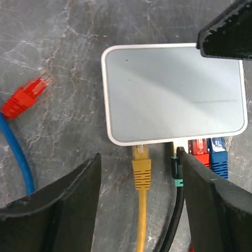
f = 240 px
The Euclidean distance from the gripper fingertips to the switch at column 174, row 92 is 5 cm.
